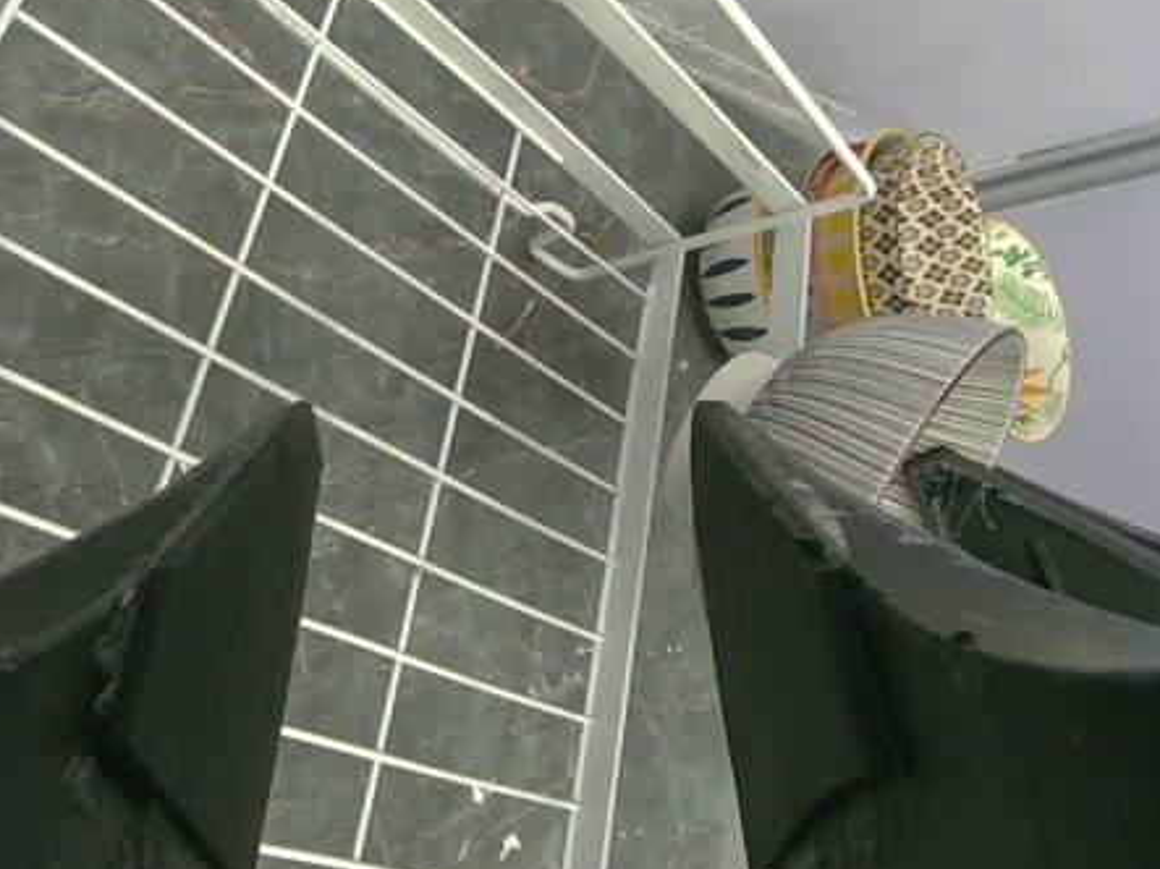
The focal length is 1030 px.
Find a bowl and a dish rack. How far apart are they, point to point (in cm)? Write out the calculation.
Bowl: pixel (1014, 270), depth ≈ 59.7 cm
Dish rack: pixel (653, 289), depth ≈ 41.0 cm
Offset in the image plane ≈ 23.8 cm
Depth offset = 59.7 - 41.0 = 18.7 cm
Distance = √(offset in the image plane² + depth offset²) = √(23.8² + 18.7²) = 30.3 cm
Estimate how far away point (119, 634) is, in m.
0.076
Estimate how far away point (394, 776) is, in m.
0.329
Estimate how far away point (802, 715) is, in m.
0.091
